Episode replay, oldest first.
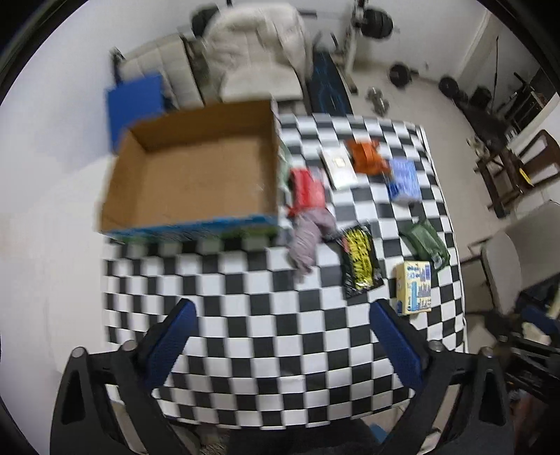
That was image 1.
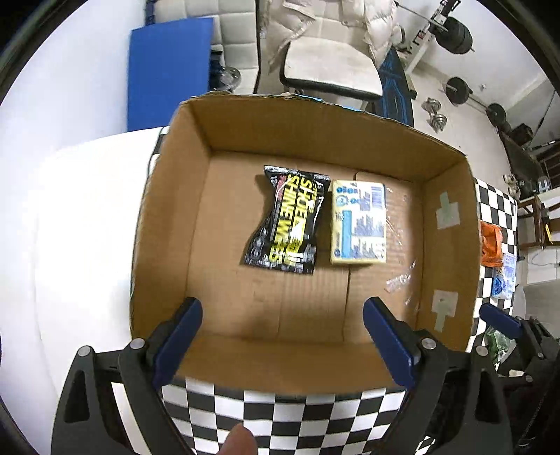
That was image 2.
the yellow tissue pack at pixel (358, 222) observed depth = 0.234m
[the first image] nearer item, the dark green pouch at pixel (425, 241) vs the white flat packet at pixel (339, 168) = The dark green pouch
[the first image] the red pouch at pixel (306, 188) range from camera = 0.381m
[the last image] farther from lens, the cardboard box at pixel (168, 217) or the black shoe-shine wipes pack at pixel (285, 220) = The black shoe-shine wipes pack
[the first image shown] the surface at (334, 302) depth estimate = 0.358m
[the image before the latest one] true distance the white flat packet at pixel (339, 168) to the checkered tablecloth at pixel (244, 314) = 0.340m
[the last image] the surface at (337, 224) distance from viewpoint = 0.235m
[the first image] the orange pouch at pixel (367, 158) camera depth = 0.392m
